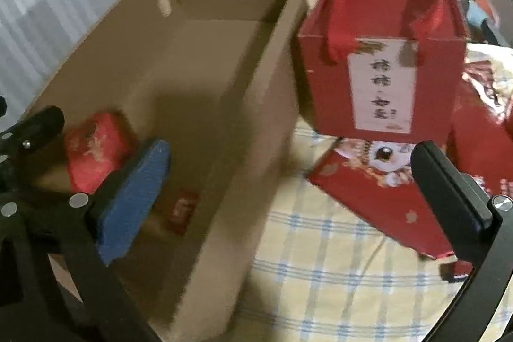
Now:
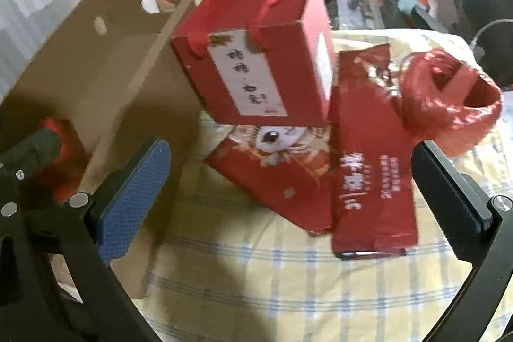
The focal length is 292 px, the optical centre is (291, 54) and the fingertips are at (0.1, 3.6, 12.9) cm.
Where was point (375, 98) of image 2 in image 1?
[488, 118]
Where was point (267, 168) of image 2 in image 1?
[386, 189]
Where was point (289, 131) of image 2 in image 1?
[403, 149]
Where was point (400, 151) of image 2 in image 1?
out of view
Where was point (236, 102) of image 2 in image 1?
[356, 115]
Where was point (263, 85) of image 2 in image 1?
[398, 100]
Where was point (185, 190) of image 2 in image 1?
[280, 210]
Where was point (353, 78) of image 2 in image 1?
[466, 96]
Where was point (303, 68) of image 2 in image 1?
[450, 87]
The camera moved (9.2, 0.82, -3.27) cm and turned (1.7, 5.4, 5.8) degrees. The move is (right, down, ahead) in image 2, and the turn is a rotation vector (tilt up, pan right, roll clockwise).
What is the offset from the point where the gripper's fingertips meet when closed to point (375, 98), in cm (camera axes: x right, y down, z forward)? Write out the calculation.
Same point in image 1: (488, 118)
Lens distortion: too large to triangulate
Estimated depth: about 28.2 cm
Right of the camera: about 8.4 cm
Down from the camera: about 4.4 cm
From the fingertips = (right, down, depth) - fingertips = (8.4, 4.4, 28.2) - (0.1, 3.6, 12.9) = (8.3, 0.8, 15.3) cm
Would the fingertips close on that exact spot? no
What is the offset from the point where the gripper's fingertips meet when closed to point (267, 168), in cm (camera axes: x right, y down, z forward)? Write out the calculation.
Same point in image 1: (386, 189)
Lens distortion: too large to triangulate
Estimated depth: about 25.4 cm
Right of the camera: about -2.2 cm
Down from the camera: about 10.5 cm
From the fingertips = (right, down, depth) - fingertips = (-2.2, 10.5, 25.4) - (0.1, 3.6, 12.9) = (-2.3, 6.9, 12.5) cm
Would the fingertips close on that exact spot? no
